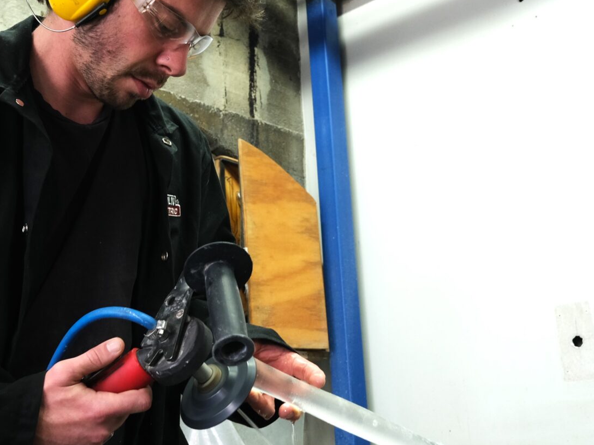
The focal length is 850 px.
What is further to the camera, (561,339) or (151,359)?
(561,339)

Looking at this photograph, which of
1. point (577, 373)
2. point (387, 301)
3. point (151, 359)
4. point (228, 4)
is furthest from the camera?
point (387, 301)

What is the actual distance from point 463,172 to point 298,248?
2.10 ft

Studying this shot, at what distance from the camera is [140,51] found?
1.28 metres

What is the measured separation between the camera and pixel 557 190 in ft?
8.99

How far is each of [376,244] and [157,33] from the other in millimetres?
2025

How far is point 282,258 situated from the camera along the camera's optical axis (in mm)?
3002

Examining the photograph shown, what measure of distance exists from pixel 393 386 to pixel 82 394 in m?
2.27

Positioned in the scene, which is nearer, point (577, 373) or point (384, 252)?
point (577, 373)

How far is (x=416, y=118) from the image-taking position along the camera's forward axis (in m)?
3.16

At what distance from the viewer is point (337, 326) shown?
3.15m

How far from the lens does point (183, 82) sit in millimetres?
3097

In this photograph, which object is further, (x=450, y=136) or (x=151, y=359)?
(x=450, y=136)

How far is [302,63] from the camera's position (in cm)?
359

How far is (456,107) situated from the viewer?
3.03 meters

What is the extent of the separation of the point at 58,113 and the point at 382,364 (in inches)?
81.0

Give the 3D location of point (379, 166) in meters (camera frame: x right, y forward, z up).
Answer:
(0.31, 3.26, 0.22)

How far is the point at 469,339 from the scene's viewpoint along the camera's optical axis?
114 inches

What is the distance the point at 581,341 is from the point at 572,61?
88 centimetres

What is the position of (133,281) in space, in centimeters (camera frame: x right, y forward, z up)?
(-25, 131, -9)

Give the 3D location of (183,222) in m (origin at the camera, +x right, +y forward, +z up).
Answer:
(-0.19, 1.45, 0.00)

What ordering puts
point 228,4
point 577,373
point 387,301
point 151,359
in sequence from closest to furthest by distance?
point 151,359
point 228,4
point 577,373
point 387,301

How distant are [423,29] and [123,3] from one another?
6.77ft
